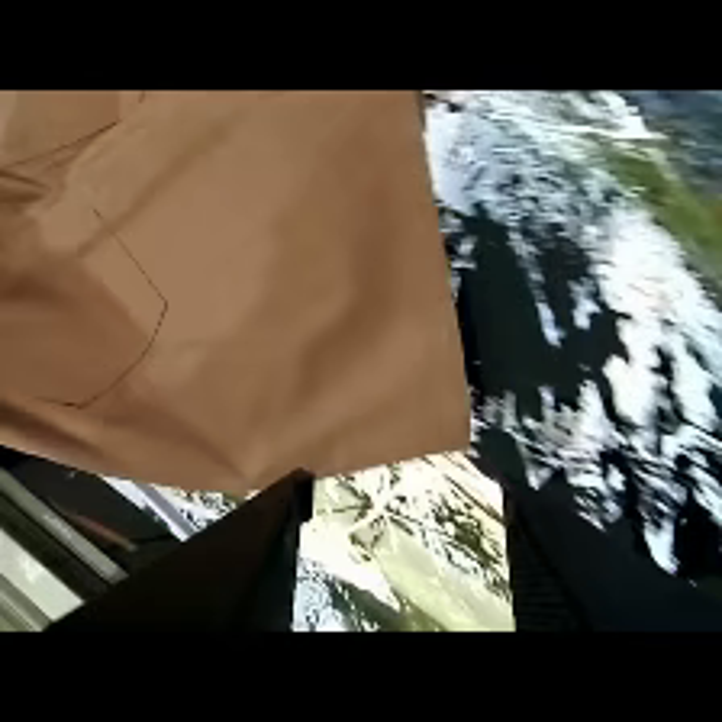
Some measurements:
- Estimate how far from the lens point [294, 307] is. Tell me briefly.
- I'd say 37.3 centimetres.
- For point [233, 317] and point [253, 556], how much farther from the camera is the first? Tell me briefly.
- Around 25.8 centimetres deeper.
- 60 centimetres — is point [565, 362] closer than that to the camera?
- yep
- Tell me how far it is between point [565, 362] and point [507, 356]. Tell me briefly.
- Just about 2.6 centimetres.
